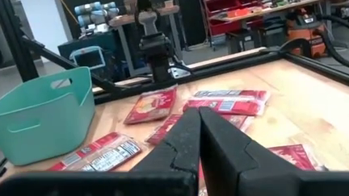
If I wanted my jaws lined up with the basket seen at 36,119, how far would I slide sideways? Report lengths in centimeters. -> left by 25.3
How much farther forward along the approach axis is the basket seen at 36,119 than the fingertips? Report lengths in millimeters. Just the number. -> 313
